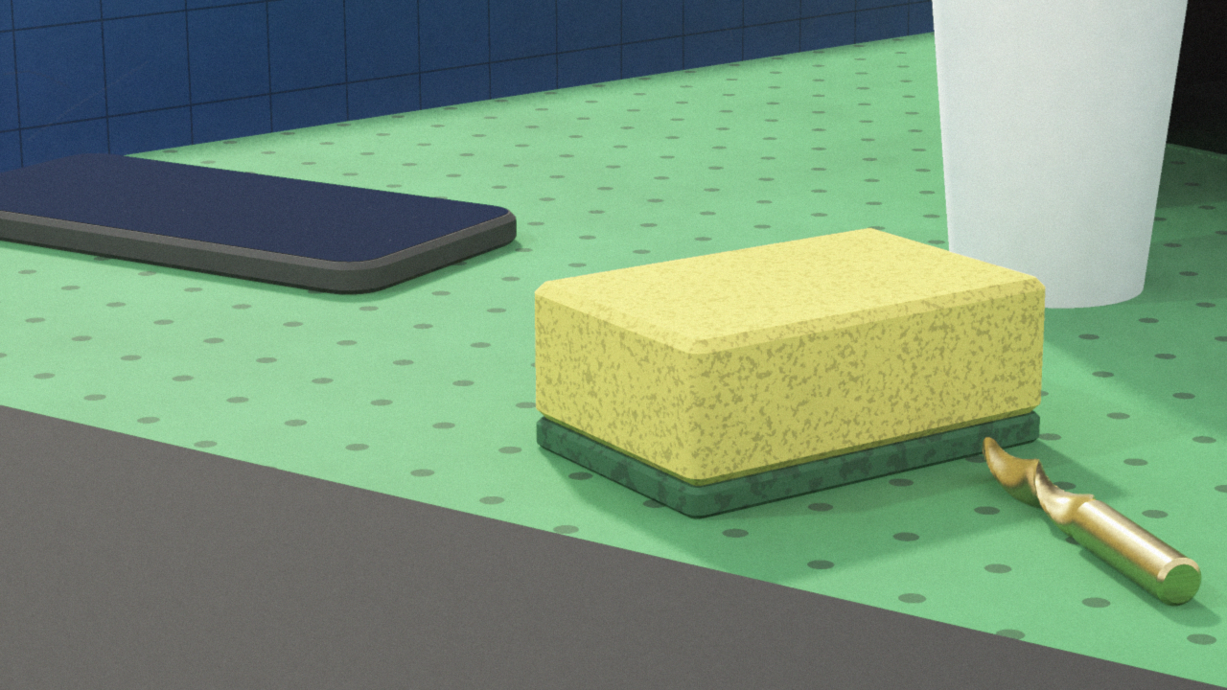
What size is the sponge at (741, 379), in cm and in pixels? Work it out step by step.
Real size ≈ 9.9 cm
Opposite edges: (542, 413), (1043, 330)
Size in the image = sqrt((1043 - 542)^2 + (413 - 330)^2) = 508 px
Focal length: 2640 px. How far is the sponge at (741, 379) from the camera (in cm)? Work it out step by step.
Distance = focal length * real size / size in the image = 2640 * 9.9 / 508 = 51.4 cm
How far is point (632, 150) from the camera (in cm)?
80.8
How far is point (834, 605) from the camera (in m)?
0.41
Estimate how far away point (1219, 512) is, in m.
0.48
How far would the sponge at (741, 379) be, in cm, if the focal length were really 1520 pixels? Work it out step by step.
Distance = focal length * real size / size in the image = 1520 * 9.9 / 508 = 29.6 cm
